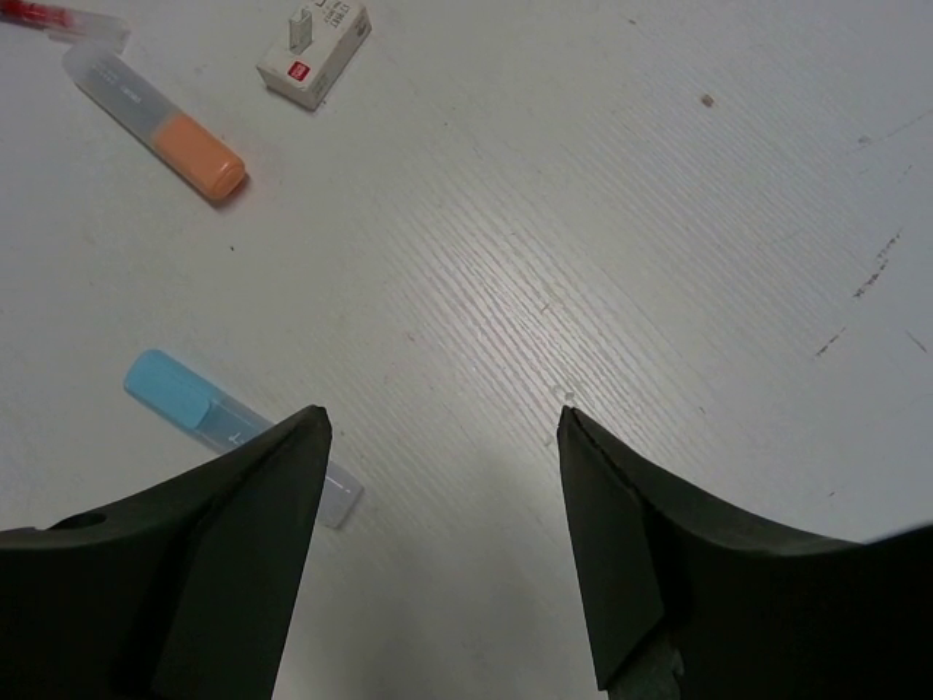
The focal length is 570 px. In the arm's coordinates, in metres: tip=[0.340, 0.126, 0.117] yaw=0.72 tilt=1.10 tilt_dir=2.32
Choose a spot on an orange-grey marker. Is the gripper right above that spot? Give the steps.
Orange-grey marker: pixel (196, 153)
Where the gripper would land: (465, 445)
Offset right in the picture ~ -0.126 m
Offset up in the picture ~ 0.133 m
Picture right, in the arm's axes = (cos(yaw), sin(yaw)) = (cos(0.72), sin(0.72)) = (0.752, 0.659)
Picture up, in the arm's axes = (-sin(yaw), cos(yaw)) = (-0.659, 0.752)
Move = offset right * picture right + offset up * picture up = -0.126 * (0.752, 0.659) + 0.133 * (-0.659, 0.752) = (-0.182, 0.017) m
Target = tip + move = (0.340, 0.126) + (-0.182, 0.017) = (0.158, 0.143) m
Length of the move = sqrt((-0.182)**2 + 0.017**2) = 0.183 m
Lined up (within 0.02 m)? 0.183 >= 0.02, so no
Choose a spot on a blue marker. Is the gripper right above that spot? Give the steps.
Blue marker: pixel (182, 397)
Where the gripper would land: (465, 445)
Offset right in the picture ~ -0.122 m
Offset up in the picture ~ 0.020 m
Picture right, in the arm's axes = (cos(yaw), sin(yaw)) = (cos(0.72), sin(0.72)) = (0.752, 0.659)
Picture up, in the arm's axes = (-sin(yaw), cos(yaw)) = (-0.659, 0.752)
Move = offset right * picture right + offset up * picture up = -0.122 * (0.752, 0.659) + 0.020 * (-0.659, 0.752) = (-0.105, -0.065) m
Target = tip + move = (0.340, 0.126) + (-0.105, -0.065) = (0.235, 0.061) m
Length of the move = sqrt((-0.105)**2 + (-0.065)**2) = 0.123 m
Lined up (within 0.02 m)? 0.123 >= 0.02, so no
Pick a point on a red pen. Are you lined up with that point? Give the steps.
Red pen: pixel (66, 25)
Where the gripper would land: (465, 445)
Offset right in the picture ~ -0.211 m
Offset up in the picture ~ 0.217 m
Picture right, in the arm's axes = (cos(yaw), sin(yaw)) = (cos(0.72), sin(0.72)) = (0.752, 0.659)
Picture up, in the arm's axes = (-sin(yaw), cos(yaw)) = (-0.659, 0.752)
Move = offset right * picture right + offset up * picture up = -0.211 * (0.752, 0.659) + 0.217 * (-0.659, 0.752) = (-0.302, 0.024) m
Target = tip + move = (0.340, 0.126) + (-0.302, 0.024) = (0.038, 0.150) m
Length of the move = sqrt((-0.302)**2 + 0.024**2) = 0.303 m
Lined up (within 0.02 m)? 0.303 >= 0.02, so no
